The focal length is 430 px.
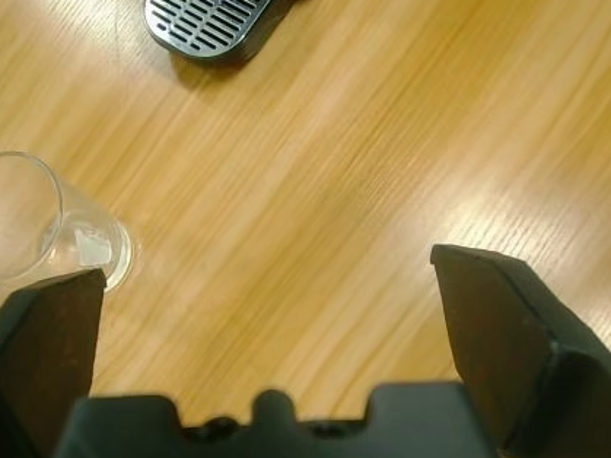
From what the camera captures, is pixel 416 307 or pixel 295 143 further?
pixel 295 143

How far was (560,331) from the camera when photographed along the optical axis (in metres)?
0.077

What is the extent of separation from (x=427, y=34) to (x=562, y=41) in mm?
84

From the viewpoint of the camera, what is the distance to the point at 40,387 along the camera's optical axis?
80mm

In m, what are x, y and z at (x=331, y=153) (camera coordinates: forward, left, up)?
(0.305, -0.017, 0.049)

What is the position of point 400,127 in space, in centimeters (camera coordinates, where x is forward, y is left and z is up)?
(30.6, -6.2, 6.5)

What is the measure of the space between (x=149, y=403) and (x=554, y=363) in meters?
0.066

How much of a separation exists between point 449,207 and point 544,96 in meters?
0.092

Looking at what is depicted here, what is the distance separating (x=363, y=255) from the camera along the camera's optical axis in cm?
28.2

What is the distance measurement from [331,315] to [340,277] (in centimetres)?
2.5

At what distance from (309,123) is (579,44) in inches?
6.97

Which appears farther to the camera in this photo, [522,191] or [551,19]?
[551,19]

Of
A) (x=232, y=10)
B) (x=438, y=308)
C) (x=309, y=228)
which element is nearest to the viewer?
(x=438, y=308)

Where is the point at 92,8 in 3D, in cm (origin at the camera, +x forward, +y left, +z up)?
(36.0, 16.8, 17.3)

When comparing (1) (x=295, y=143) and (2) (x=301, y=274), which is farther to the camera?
(1) (x=295, y=143)

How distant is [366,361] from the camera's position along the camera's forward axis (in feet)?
0.861

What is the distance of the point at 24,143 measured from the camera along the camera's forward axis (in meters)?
0.332

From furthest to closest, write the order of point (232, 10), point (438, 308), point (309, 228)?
1. point (232, 10)
2. point (309, 228)
3. point (438, 308)

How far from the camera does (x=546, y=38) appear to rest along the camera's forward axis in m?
0.314

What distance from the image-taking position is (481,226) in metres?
0.281

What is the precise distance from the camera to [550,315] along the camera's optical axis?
0.267 feet

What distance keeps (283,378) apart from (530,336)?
0.671 feet

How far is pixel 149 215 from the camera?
12.00 inches
